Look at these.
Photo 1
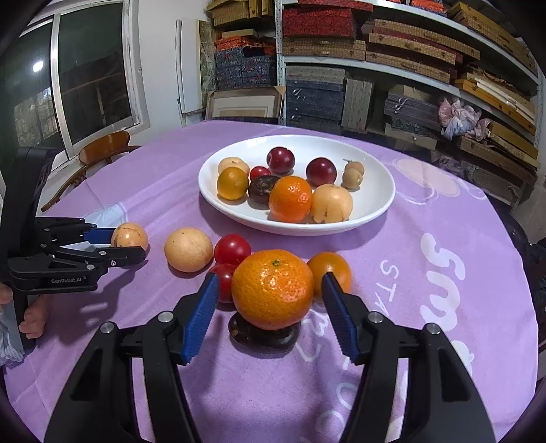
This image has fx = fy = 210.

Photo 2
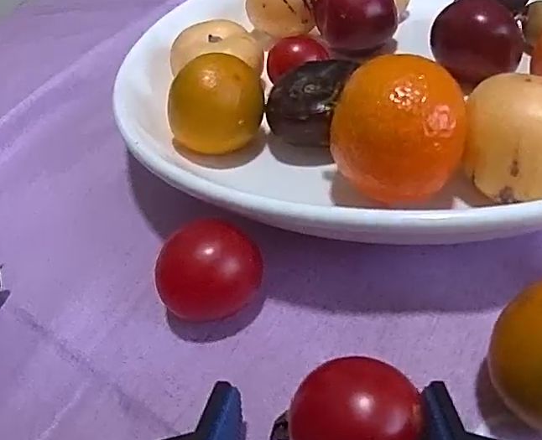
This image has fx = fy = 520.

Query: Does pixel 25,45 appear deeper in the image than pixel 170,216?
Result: Yes
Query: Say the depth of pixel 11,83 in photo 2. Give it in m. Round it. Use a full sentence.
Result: Looking through the camera, pixel 11,83 in photo 2 is about 0.36 m away.
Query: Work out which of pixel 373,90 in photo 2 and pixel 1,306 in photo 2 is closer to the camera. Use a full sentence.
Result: Measured from the camera, the closer of pixel 373,90 in photo 2 and pixel 1,306 in photo 2 is pixel 373,90 in photo 2.
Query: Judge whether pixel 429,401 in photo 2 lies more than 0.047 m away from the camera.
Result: Yes
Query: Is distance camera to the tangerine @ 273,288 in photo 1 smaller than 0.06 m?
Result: No
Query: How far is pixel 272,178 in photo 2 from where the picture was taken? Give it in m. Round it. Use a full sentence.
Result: Seen from the camera, pixel 272,178 in photo 2 lies at a depth of 0.19 m.
